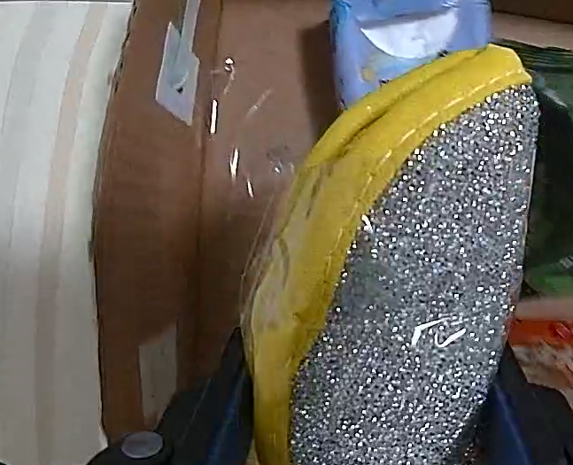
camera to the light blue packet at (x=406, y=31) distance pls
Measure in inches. 8.4 inches.
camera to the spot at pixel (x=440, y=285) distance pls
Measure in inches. 3.5 inches.
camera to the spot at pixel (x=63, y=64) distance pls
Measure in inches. 10.5 inches.
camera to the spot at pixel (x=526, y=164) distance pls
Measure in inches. 3.6 inches.
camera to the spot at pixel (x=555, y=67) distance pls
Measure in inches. 8.3 inches.
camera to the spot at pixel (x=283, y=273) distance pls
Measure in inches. 3.8 inches.
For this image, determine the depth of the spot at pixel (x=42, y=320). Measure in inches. 10.5 inches.
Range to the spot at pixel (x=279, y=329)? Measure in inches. 3.7 inches.
